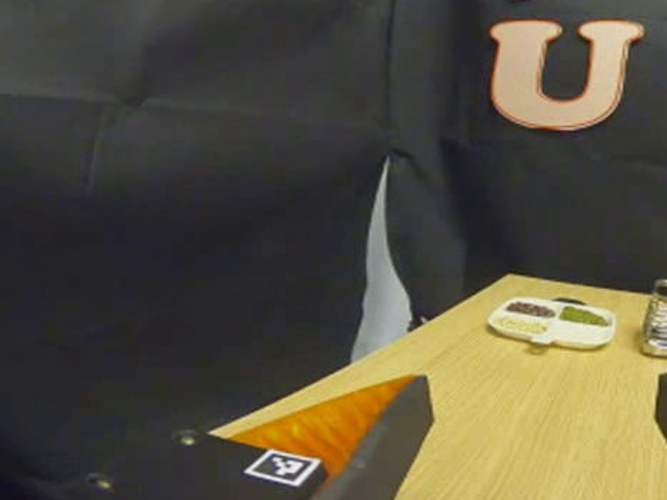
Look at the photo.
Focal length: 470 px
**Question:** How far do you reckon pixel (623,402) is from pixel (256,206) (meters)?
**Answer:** 0.739 m

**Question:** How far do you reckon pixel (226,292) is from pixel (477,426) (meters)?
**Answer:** 0.636 m

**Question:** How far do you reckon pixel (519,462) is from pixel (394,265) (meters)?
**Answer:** 0.875 m

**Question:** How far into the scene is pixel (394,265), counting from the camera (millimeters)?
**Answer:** 1160 mm

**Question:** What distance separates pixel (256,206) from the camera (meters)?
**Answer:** 0.904 m

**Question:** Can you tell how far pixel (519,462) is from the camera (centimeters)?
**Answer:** 29.8 cm

